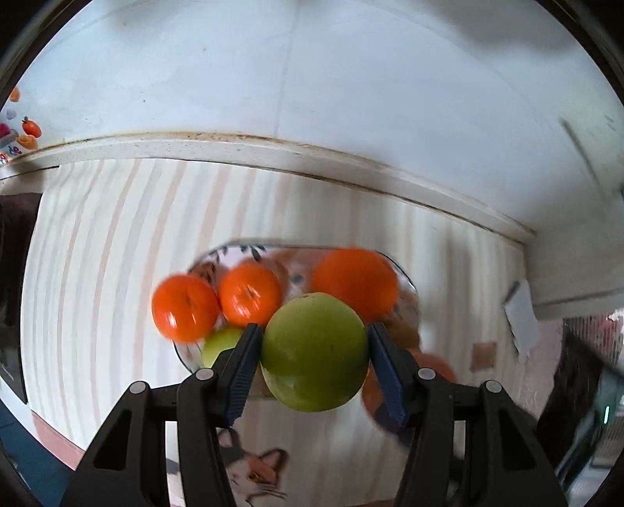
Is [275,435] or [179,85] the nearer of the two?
[179,85]

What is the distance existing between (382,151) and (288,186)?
12.7cm

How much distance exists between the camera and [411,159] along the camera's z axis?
0.262 metres

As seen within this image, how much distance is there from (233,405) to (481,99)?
0.931 ft

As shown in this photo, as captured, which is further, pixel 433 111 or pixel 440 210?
pixel 440 210

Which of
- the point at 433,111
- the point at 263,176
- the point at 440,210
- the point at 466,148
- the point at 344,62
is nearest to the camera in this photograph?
the point at 344,62

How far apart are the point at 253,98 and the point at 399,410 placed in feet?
0.867

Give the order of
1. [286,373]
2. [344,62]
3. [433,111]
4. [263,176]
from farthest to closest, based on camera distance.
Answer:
[263,176] > [433,111] > [344,62] > [286,373]

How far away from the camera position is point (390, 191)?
12.61 inches

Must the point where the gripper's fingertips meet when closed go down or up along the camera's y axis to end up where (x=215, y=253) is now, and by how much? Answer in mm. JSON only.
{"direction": "up", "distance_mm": 47}

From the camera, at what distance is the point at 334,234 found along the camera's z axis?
11.66 inches

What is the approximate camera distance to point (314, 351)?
0.310ft

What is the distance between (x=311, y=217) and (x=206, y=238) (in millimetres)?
132

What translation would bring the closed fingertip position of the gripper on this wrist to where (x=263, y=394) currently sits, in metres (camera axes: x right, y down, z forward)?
(-0.051, 0.099, 0.085)

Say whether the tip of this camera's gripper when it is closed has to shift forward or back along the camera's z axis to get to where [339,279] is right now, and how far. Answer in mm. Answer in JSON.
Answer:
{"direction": "forward", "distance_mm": 84}

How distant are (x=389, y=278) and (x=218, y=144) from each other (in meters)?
0.246

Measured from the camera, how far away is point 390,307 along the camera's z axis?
0.695 feet

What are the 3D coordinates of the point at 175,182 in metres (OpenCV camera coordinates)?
(-0.181, -0.108, 0.264)

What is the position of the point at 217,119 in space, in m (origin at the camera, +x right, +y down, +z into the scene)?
(-0.109, -0.165, 0.220)

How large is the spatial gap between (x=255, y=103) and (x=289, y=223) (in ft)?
0.483

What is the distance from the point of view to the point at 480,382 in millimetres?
306

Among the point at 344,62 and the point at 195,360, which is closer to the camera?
the point at 344,62

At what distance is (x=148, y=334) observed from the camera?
0.730 feet

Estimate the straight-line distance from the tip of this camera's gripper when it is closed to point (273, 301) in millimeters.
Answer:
88

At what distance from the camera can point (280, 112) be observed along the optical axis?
21.2 centimetres

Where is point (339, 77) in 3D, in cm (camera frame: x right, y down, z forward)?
(2.3, -16.4, 16.2)

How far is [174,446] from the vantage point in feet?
0.644
